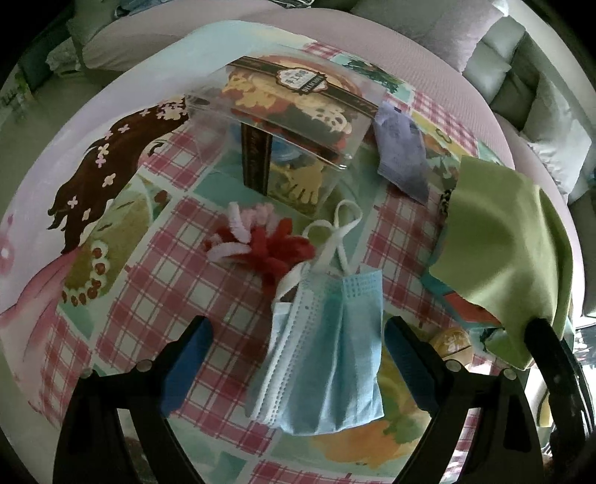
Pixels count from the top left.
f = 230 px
> depth of point <181, 181>
[centimeters]
13.7 cm
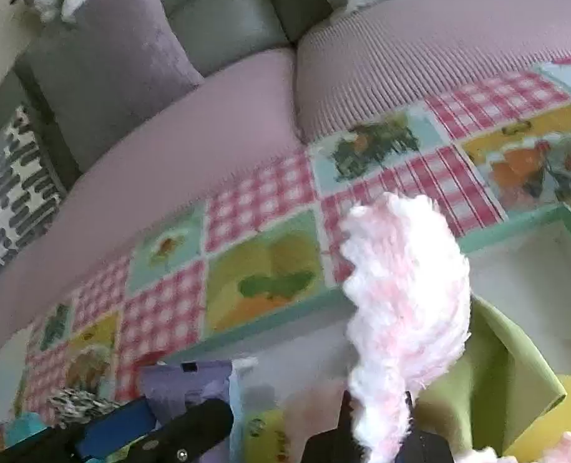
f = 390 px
> depth of point <337, 278>
[centimeters]
26.5 cm
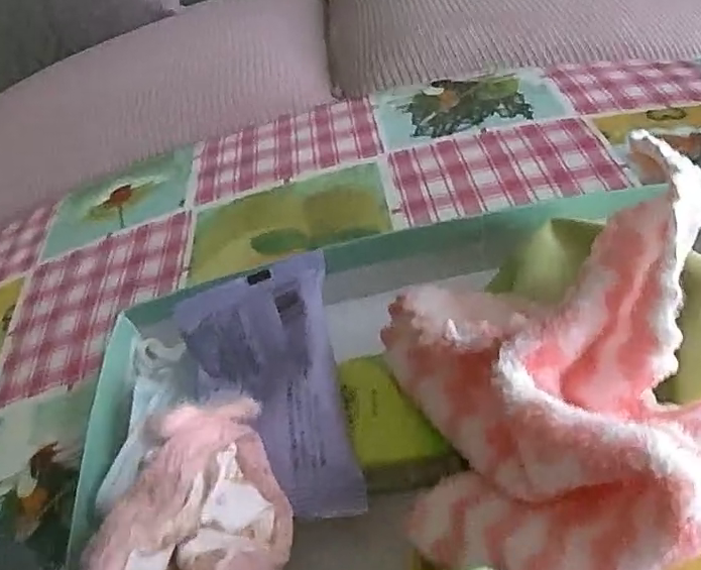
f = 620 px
> depth of point <425, 395>
[centimeters]
18.9 cm
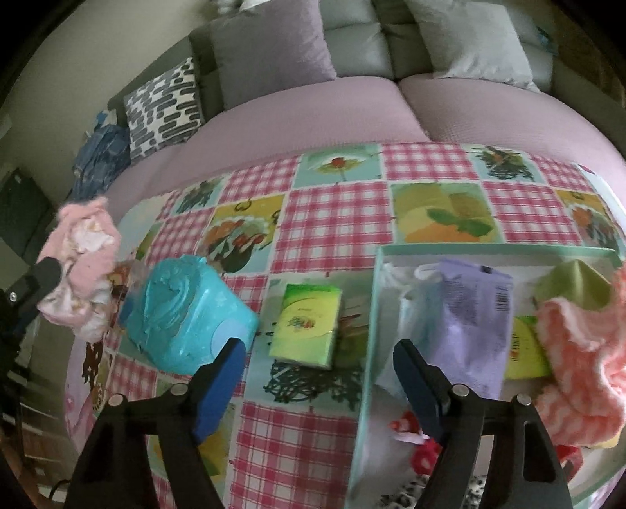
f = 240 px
> depth of point <433, 123>
[centimeters]
37.0 cm
